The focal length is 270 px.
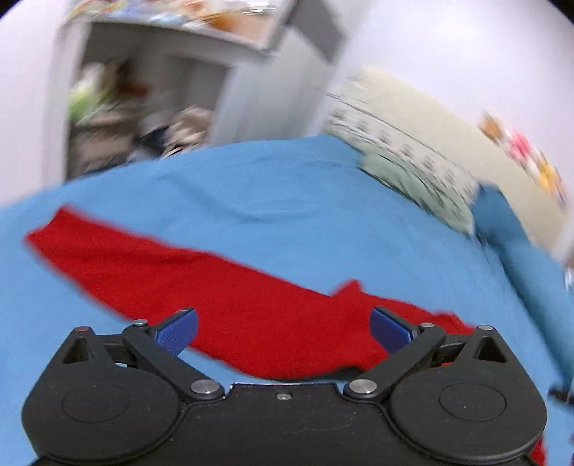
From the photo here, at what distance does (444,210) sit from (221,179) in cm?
101.9

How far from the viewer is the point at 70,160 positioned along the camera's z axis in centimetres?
58.5

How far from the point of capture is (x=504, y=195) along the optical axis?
45.34 inches

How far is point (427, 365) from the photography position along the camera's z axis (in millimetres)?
74

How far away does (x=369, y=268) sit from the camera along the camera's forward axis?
1.414 feet

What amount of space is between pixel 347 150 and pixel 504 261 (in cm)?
95.7

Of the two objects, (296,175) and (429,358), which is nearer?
(429,358)

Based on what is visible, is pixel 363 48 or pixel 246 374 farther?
pixel 363 48

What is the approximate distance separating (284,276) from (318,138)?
3.178 feet

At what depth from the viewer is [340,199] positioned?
639 mm

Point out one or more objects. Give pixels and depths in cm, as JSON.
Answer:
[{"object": "small red garment", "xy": [201, 283], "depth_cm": 26.2}, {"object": "blue bed sheet", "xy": [272, 186], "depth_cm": 50.9}]

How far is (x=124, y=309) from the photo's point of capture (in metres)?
0.198

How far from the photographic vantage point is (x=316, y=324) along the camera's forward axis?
0.278 metres

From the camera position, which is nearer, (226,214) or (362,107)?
(226,214)

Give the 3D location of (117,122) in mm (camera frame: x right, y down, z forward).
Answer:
(-548, -411, 678)

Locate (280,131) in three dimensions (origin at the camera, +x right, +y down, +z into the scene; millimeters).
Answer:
(-14, -576, 1240)

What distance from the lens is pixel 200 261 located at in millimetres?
285

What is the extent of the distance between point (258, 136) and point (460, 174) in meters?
1.134
